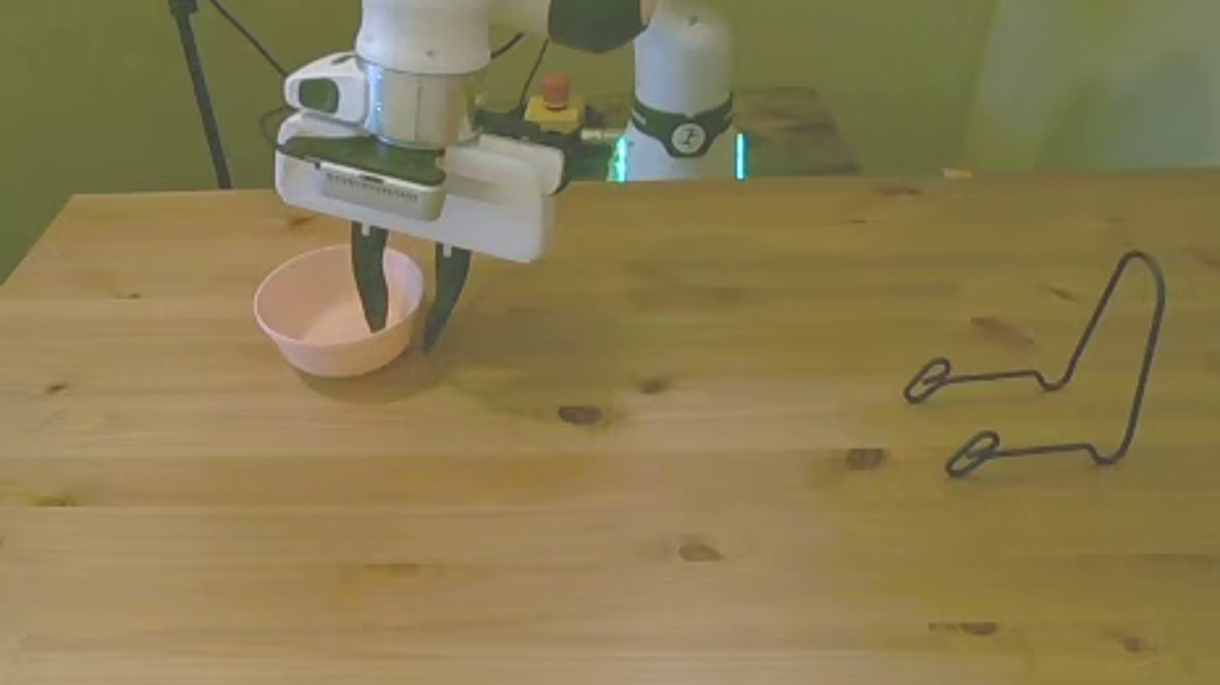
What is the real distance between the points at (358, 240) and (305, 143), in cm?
7.9
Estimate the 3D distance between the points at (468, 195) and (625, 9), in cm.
15.9
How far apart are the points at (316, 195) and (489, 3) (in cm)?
18.8
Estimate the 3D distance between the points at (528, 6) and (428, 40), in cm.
8.6
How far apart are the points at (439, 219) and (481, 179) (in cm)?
4.3
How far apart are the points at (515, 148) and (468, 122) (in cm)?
3.5
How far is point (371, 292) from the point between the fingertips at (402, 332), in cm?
4.2
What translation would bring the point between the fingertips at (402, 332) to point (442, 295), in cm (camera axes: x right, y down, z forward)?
3.3, -2.9, -3.9
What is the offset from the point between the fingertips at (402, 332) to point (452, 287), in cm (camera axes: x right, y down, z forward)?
4.1, -3.5, -4.4
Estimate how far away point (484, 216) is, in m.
0.69
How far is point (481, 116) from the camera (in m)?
0.68
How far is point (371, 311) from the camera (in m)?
0.77
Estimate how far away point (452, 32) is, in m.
0.64
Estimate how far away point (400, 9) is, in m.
0.62
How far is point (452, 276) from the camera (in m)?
0.73
